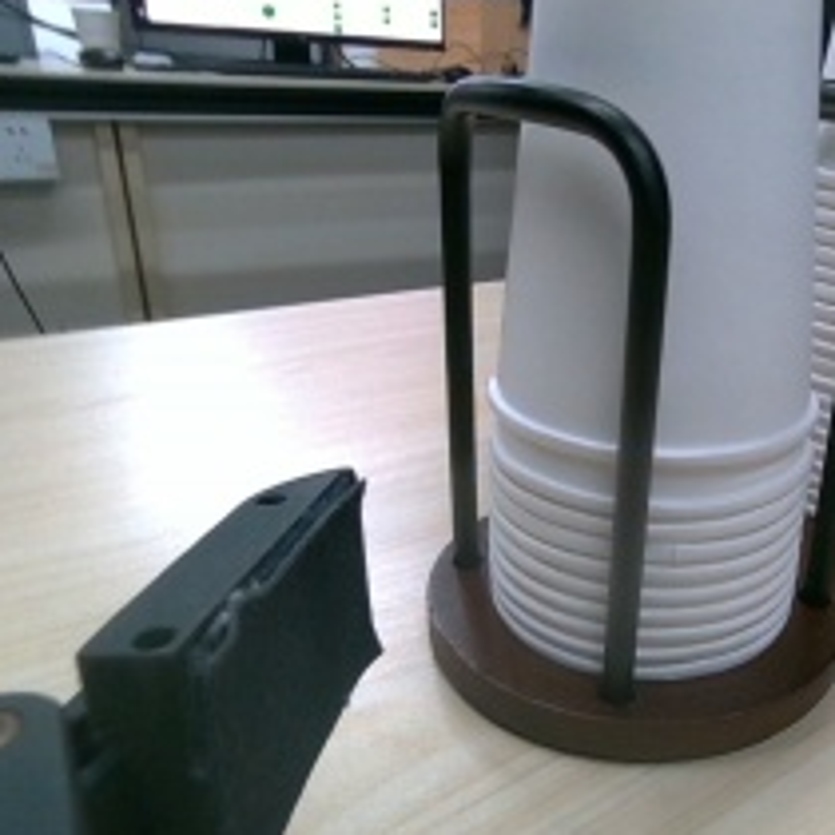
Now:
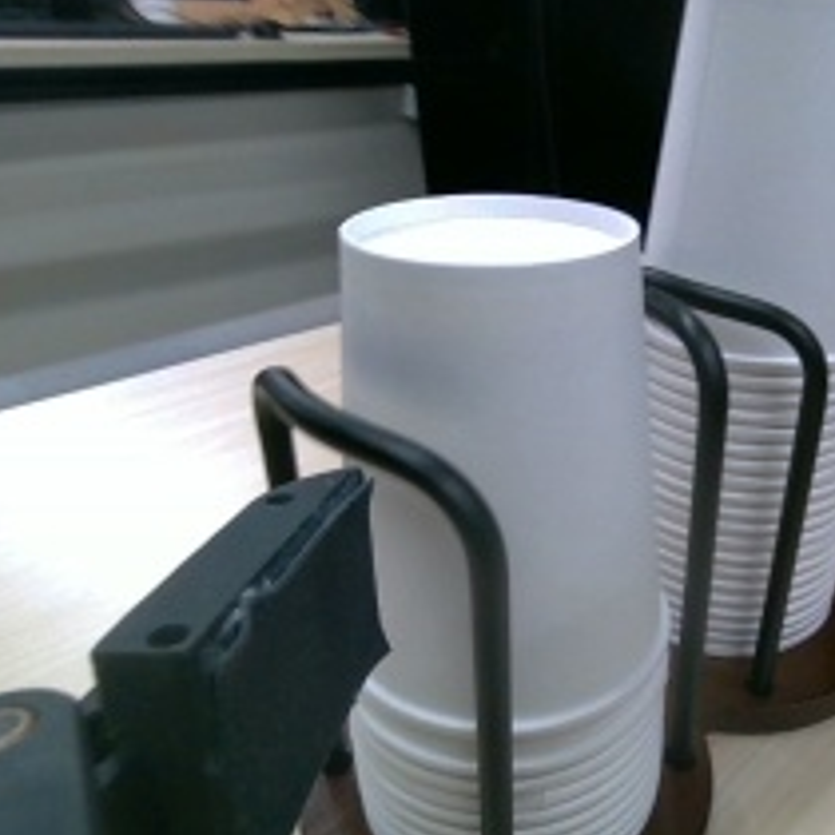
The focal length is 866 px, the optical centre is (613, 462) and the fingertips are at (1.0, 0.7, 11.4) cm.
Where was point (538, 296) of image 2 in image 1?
out of view
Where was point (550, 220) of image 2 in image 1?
out of view
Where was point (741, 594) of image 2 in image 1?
out of view
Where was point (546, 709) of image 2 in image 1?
[693, 441]
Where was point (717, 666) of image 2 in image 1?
out of view
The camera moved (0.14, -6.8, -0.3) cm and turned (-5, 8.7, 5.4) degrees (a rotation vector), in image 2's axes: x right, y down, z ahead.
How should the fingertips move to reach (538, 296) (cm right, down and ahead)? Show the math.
Match in image 1: out of view, so can't triangulate
Depth by eye ≈ 13.9 cm
Right of the camera = (x - centre x) · depth / focal length = (538 - 613) · 13.9 / 866 = -1.2 cm
Down from the camera = (y - centre y) · depth / focal length = (296 - 462) · 13.9 / 866 = -2.7 cm
Offset = (right, down, depth) - fingertips = (-1.2, -2.7, 13.9) - (1.0, 0.7, 11.4) = (-2.2, -3.4, 2.5) cm
Would the fingertips close on that exact spot? no
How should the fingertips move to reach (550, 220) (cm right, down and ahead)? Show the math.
Match in image 1: out of view, so can't triangulate
Depth by eye ≈ 17.4 cm
Right of the camera = (x - centre x) · depth / focal length = (550 - 613) · 17.4 / 866 = -1.3 cm
Down from the camera = (y - centre y) · depth / focal length = (220 - 462) · 17.4 / 866 = -4.9 cm
Offset = (right, down, depth) - fingertips = (-1.3, -4.9, 17.4) - (1.0, 0.7, 11.4) = (-2.3, -5.6, 6.0) cm
Would the fingertips close on that exact spot? no
